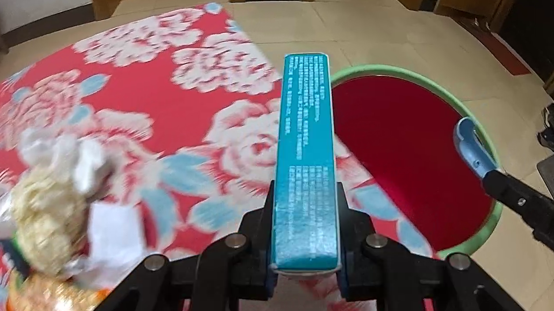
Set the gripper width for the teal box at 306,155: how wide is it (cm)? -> 2.0
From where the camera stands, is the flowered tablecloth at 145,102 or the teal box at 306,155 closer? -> teal box
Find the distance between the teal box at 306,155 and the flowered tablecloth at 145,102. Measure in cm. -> 19.1
